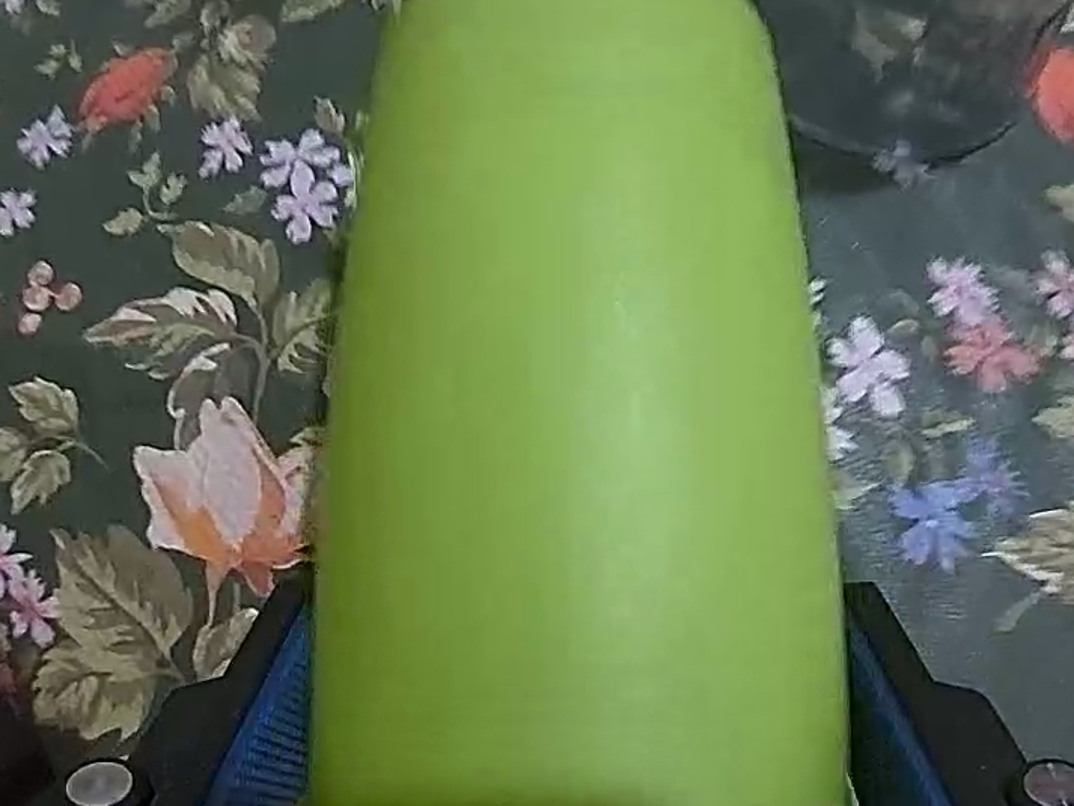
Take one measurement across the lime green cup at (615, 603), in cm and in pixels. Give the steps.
True span ≈ 5.1 cm
Opposite edges: (317, 603), (842, 603)
Span in pixels = 842 - 317 = 525 px
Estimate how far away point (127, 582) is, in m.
0.146
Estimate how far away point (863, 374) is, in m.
0.156
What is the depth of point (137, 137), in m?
0.181
